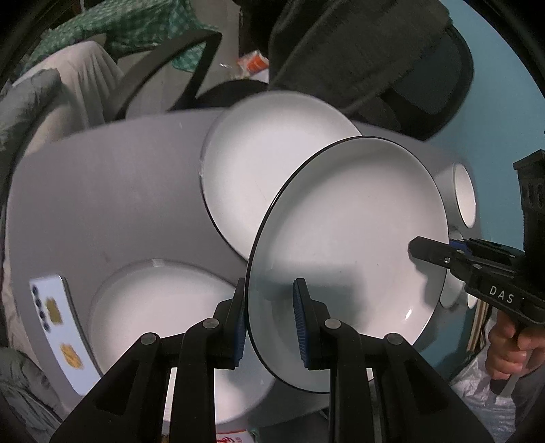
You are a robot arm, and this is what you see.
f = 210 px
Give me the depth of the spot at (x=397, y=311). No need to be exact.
I'd estimate 142 millimeters.
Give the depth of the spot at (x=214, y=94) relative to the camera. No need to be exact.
About 386 millimeters.
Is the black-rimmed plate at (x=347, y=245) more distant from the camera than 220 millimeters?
no
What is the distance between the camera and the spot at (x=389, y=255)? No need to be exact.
Roughly 142 millimeters.
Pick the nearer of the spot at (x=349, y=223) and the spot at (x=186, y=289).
The spot at (x=349, y=223) sits closer.
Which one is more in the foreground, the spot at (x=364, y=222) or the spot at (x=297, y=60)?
The spot at (x=364, y=222) is in front.
